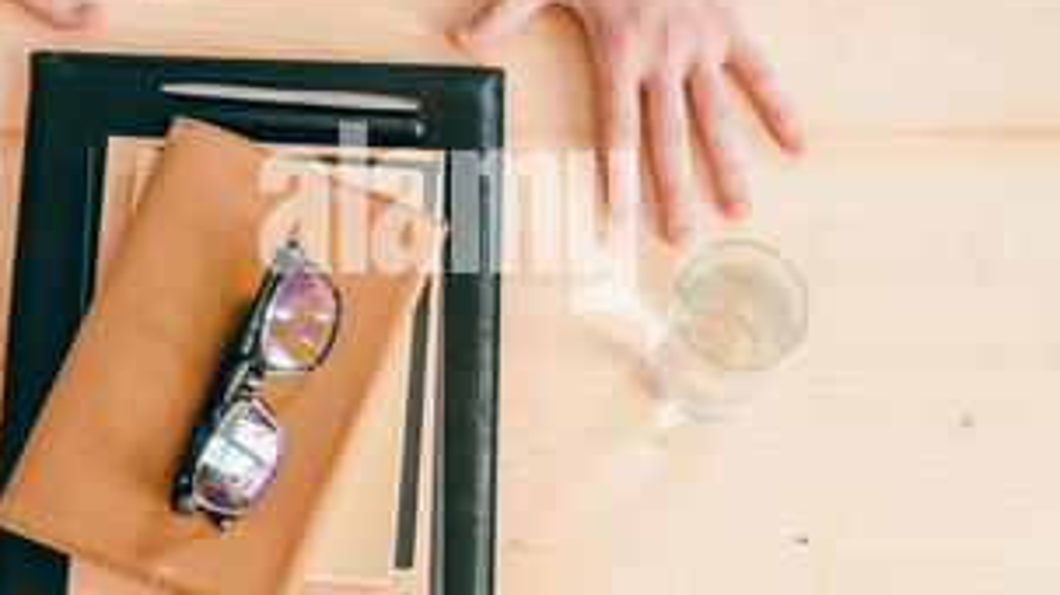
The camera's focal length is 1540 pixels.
The surface at <564, 439> — depth? [cm] Return JSON.
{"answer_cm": 77.7}
What distance separates the eyeglasses from the camera? [cm] Return JSON.
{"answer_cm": 71.7}
What's the depth to the black leather folder? [cm] Return JSON.
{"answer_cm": 77.0}
Now find how far the eyeglasses at <236, 390> is from the tan leather notebook at <180, 355>. [cm] Return JSON.
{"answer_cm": 3.5}
From this vantage point, how far off is the tan leather notebook at <180, 355>? [cm] Return JSON.
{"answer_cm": 73.1}
In this picture, how far from the camera is the glass of water at <729, 327>? [cm] Return JSON.
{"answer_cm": 79.2}
Is it more than 51 cm from the camera to the surface at <928, 131>? Return JSON.
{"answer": true}
